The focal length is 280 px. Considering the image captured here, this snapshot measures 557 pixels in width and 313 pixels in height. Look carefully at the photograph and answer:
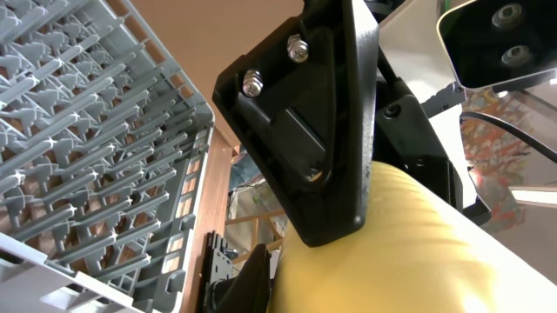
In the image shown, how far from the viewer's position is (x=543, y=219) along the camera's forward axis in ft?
10.186

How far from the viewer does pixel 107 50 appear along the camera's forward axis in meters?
0.536

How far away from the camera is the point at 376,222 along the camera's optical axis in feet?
0.236

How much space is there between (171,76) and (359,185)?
24.59 inches

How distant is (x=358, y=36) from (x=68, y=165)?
16.58 inches

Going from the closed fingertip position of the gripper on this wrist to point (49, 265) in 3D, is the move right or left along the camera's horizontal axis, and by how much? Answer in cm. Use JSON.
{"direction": "left", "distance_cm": 19.0}

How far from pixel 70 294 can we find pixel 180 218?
183 mm

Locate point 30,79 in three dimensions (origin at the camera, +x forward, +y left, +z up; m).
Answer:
(0.288, 0.257, 0.080)

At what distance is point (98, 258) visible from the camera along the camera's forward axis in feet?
1.153

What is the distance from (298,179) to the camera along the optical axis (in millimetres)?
81

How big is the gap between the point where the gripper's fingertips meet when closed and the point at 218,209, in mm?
632

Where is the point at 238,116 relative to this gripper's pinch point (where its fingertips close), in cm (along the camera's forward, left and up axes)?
(1.1, 1.4, 4.9)

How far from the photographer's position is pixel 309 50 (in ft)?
0.322

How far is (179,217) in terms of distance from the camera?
445 millimetres

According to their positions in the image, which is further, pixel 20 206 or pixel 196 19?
pixel 196 19

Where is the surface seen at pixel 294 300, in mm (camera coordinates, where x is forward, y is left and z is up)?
(61, -3, -31)

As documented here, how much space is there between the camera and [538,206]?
3.187 metres

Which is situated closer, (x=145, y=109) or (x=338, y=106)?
(x=338, y=106)

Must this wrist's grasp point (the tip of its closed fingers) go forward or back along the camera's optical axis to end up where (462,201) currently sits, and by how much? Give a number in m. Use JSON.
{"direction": "forward", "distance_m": 0.046}

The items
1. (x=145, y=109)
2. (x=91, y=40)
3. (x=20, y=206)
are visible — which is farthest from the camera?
(x=145, y=109)

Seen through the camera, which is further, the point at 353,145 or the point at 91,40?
the point at 91,40

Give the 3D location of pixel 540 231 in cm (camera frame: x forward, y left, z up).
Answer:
(312.0, -291.4, -83.2)

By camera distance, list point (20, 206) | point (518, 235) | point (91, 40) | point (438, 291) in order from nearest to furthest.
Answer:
point (438, 291) → point (20, 206) → point (91, 40) → point (518, 235)

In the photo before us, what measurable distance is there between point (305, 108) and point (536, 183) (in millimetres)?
4272

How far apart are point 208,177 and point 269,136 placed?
0.647 m

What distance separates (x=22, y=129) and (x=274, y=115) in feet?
1.296

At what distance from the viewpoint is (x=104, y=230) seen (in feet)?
1.277
